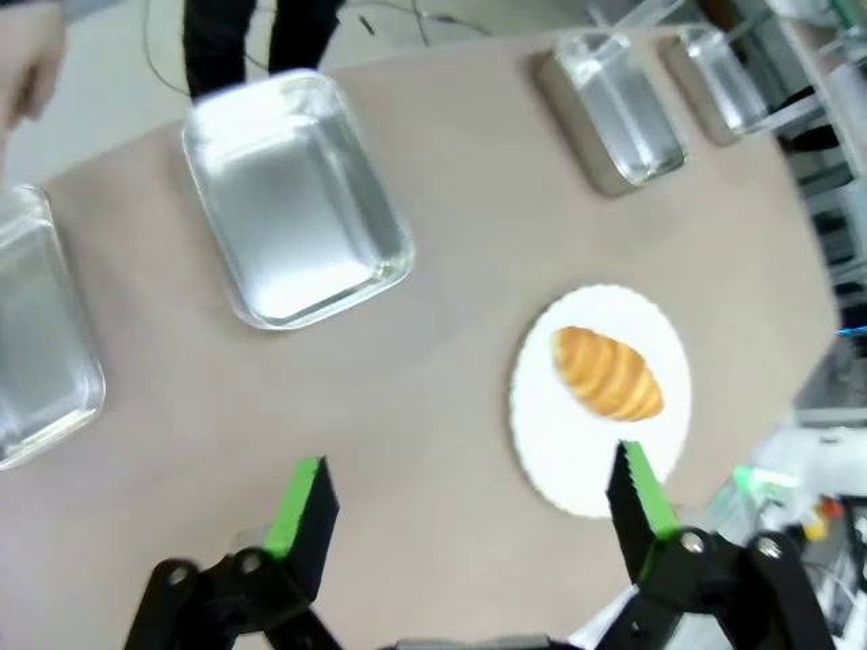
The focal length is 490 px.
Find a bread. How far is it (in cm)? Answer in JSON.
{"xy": [608, 375], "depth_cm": 41.4}
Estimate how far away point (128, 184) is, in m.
0.332
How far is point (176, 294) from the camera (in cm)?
33.9
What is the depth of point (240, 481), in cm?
33.9
